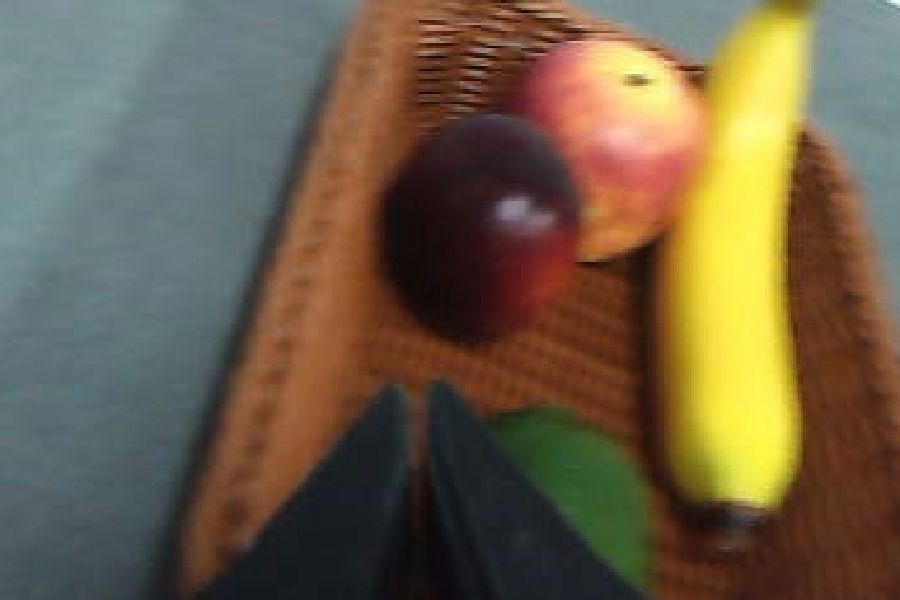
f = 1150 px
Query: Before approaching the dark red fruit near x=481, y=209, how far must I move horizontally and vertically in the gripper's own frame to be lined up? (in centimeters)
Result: Go 1.7 cm right and 6.5 cm down.
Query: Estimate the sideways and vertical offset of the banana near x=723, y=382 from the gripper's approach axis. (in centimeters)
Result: You'd move 9.1 cm right and 11.9 cm down.
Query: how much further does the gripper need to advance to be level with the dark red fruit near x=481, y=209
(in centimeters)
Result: Still 20.2 cm.
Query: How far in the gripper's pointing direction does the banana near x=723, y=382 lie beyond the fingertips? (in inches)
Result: Close to 7.7 in.
